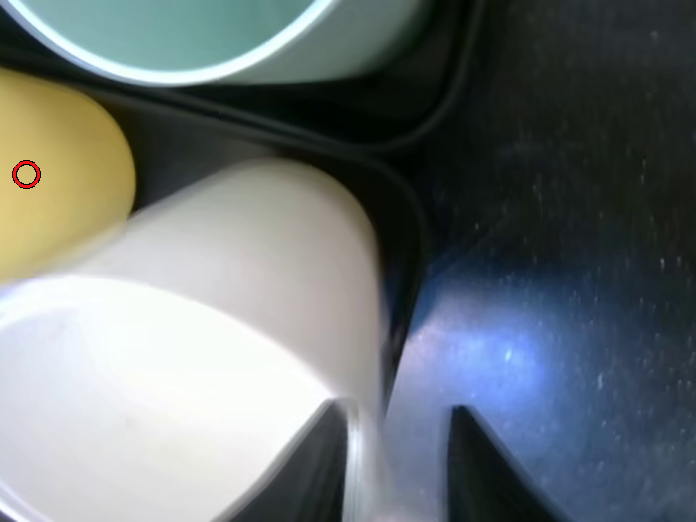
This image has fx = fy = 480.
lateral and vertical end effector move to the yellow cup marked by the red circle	Left: 10 cm, up: 3 cm
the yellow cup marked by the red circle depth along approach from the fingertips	5 cm
